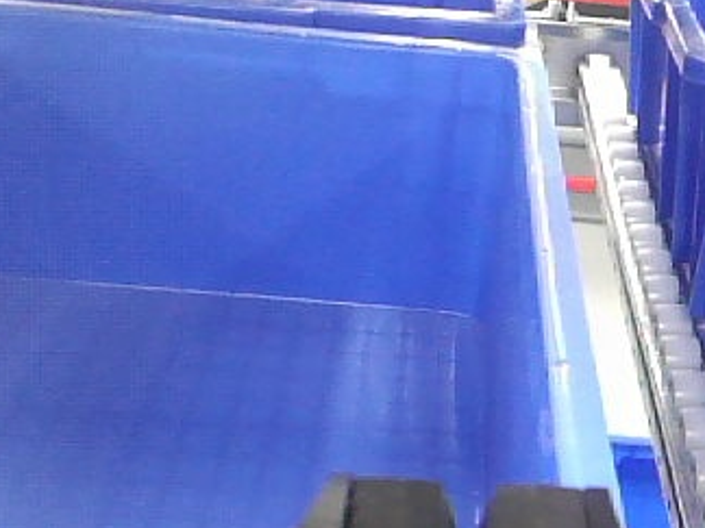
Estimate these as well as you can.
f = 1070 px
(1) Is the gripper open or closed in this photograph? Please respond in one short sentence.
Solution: The gripper appears to be open, as there is a gap between its two dark fingertips.
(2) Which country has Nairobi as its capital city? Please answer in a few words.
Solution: Kenya, in East Africa.
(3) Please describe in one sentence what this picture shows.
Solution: The picture shows a close view into a blue plastic bin with nothing visible inside it, with a row of pale rollers and further blue containers to the right and the dark tips of a gripper at the bottom edge.
(4) How far does the blue crate @ (157, 433) lie from the point of view of this shot, in cm?
Solution: 52.1
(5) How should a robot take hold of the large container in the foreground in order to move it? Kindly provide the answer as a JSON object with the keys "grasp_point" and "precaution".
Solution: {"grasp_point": "the raised rim along the side wall", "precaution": "keep the container level and avoid striking the neighbouring containers and rollers"}
